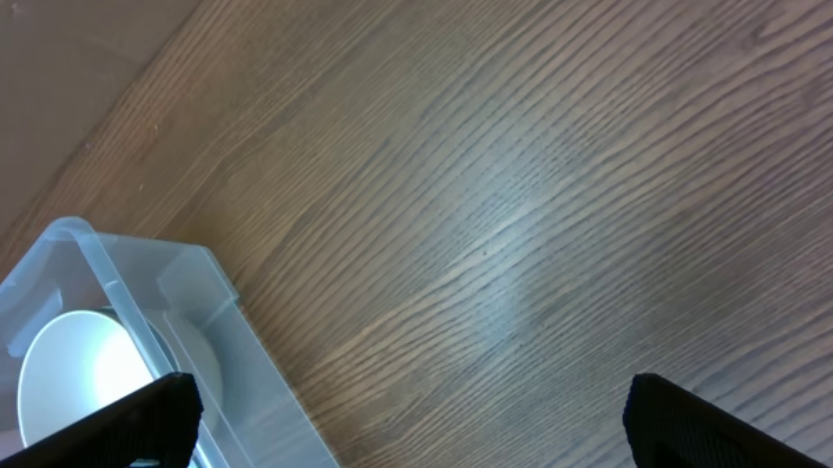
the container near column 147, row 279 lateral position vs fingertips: left: 8.4 inches
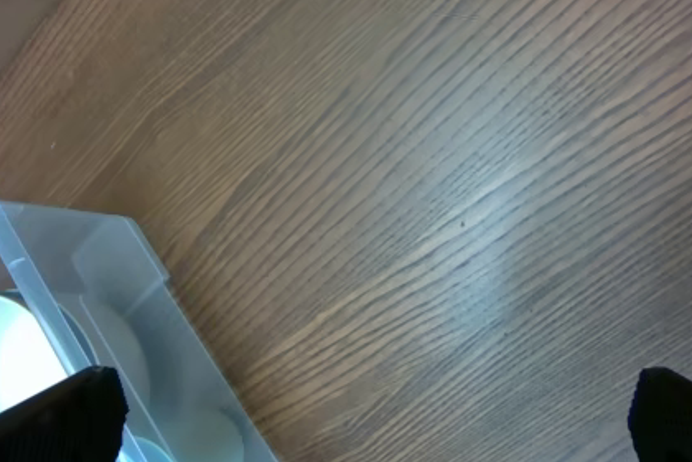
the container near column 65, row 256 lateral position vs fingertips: left: 8.3 inches
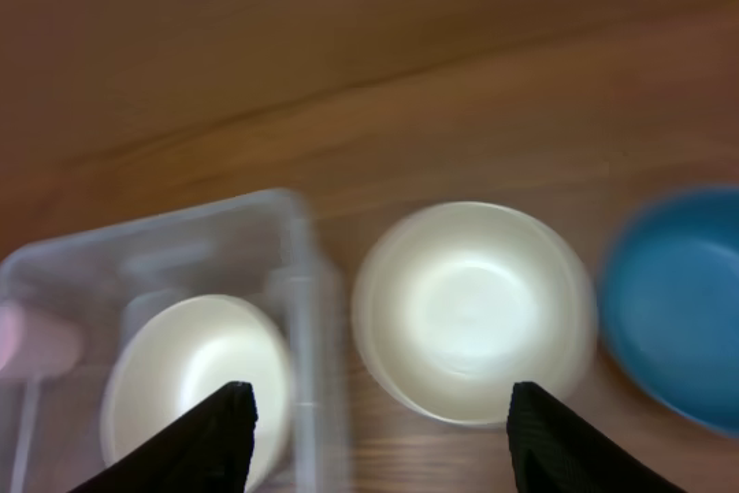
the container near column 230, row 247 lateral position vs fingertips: left: 5.1 inches
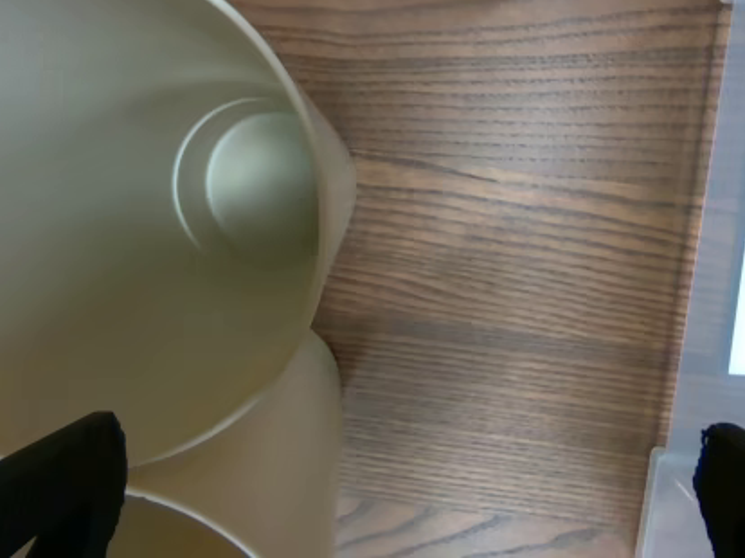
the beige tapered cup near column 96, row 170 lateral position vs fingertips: left: 3.9 inches
